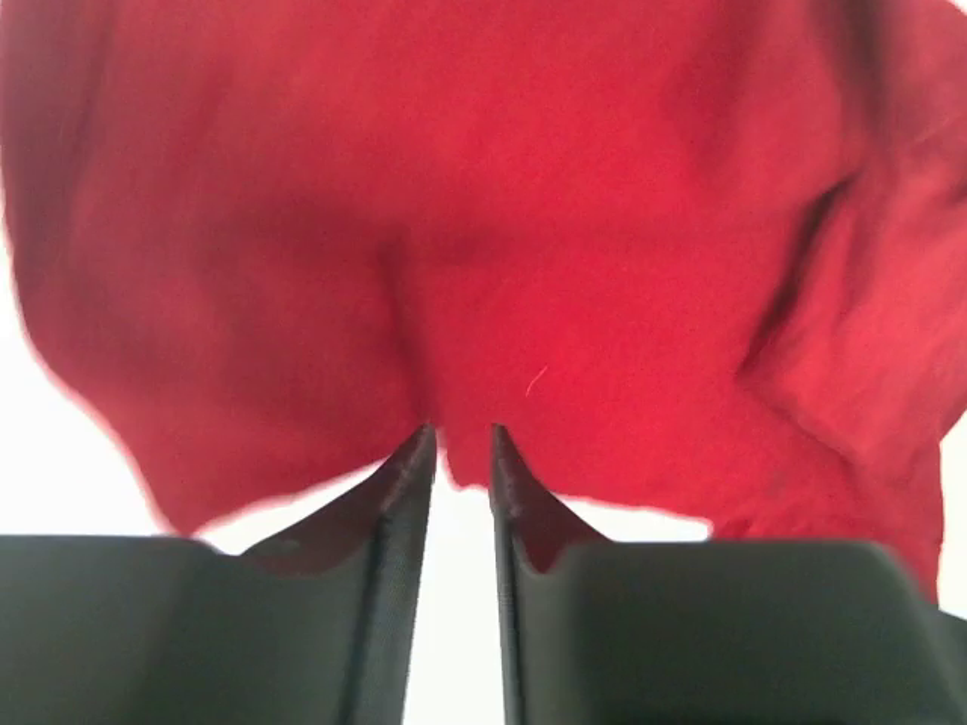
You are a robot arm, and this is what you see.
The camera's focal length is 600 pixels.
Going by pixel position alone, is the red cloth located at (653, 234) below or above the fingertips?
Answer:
The red cloth located at (653, 234) appears above the fingertips in the photo.
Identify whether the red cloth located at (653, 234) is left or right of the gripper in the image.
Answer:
Easy: right.
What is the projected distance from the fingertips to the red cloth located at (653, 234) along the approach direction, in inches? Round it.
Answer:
Approx. 5 in.
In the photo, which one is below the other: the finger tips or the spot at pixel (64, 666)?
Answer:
The spot at pixel (64, 666) appears below the finger tips in the photo.
